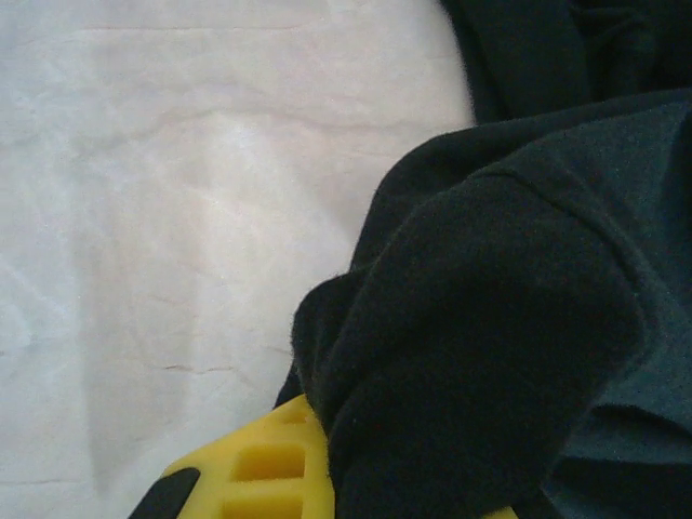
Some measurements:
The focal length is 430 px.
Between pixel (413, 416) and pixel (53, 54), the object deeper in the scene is pixel (53, 54).
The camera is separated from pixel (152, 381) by 17.3 cm.
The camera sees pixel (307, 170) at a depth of 19.6 cm.
